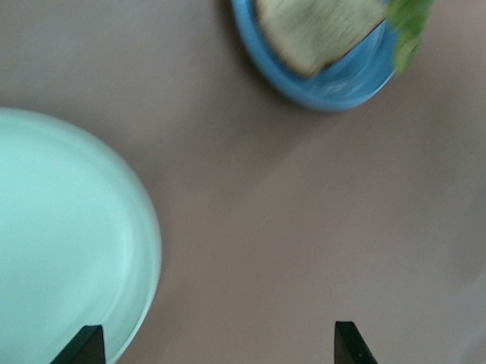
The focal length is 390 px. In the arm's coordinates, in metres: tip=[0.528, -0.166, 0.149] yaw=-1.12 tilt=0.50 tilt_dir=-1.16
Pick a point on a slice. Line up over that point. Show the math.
Slice: pixel (320, 2)
Going straight down, the gripper lands at: (138, 250)
Gap right in the picture ≈ 0.160 m
Gap up in the picture ≈ 0.199 m
Picture right, in the arm's axes = (cos(yaw), sin(yaw)) = (cos(-1.12), sin(-1.12)) = (0.436, -0.900)
Picture up, in the arm's axes = (-sin(yaw), cos(yaw)) = (0.900, 0.436)
Move = gap right × picture right + gap up × picture up = 0.160 × (0.436, -0.900) + 0.199 × (0.900, 0.436) = (0.249, -0.057) m
Goal = tip + move = (0.528, -0.166) + (0.249, -0.057) = (0.777, -0.223) m
Distance to move = √(0.249² + (-0.057)²) = 0.255 m
Lined up before the move (within 0.02 m)? 0.255 ≥ 0.02, so no
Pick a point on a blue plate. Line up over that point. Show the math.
Blue plate: pixel (349, 82)
Going straight down, the gripper lands at: (138, 250)
Gap right in the picture ≈ 0.213 m
Gap up in the picture ≈ 0.137 m
Picture right, in the arm's axes = (cos(yaw), sin(yaw)) = (cos(-1.12), sin(-1.12)) = (0.436, -0.900)
Picture up, in the arm's axes = (-sin(yaw), cos(yaw)) = (0.900, 0.436)
Move = gap right × picture right + gap up × picture up = 0.213 × (0.436, -0.900) + 0.137 × (0.900, 0.436) = (0.216, -0.132) m
Goal = tip + move = (0.528, -0.166) + (0.216, -0.132) = (0.744, -0.298) m
Distance to move = √(0.216² + (-0.132)²) = 0.253 m
Lined up before the move (within 0.02 m)? 0.253 ≥ 0.02, so no
